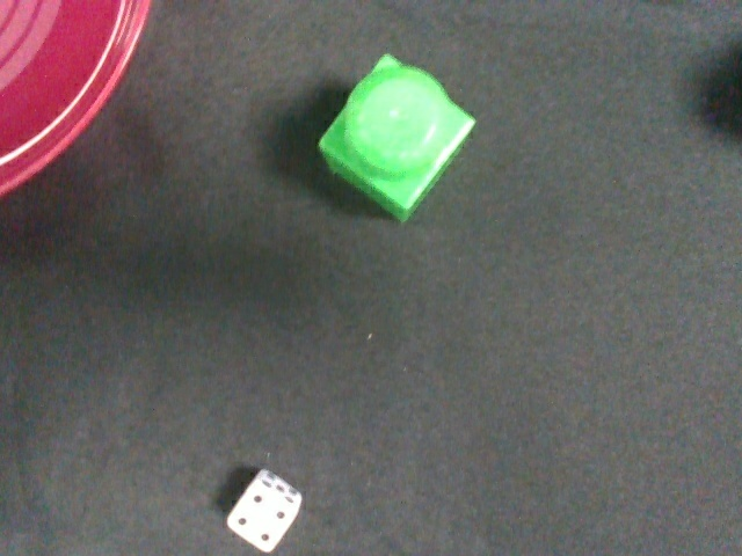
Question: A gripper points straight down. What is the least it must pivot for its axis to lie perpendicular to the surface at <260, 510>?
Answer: 3 degrees

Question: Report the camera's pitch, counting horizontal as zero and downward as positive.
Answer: 89 degrees

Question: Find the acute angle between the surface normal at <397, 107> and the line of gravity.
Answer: 6 degrees

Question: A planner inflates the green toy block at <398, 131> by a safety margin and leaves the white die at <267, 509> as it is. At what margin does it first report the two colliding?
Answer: 3.5 in

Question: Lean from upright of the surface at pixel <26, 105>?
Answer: 84 degrees

